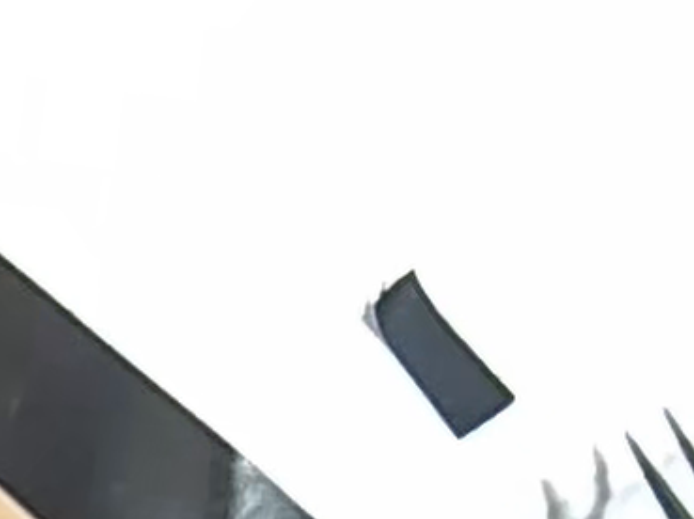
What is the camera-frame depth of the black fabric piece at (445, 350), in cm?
40.4
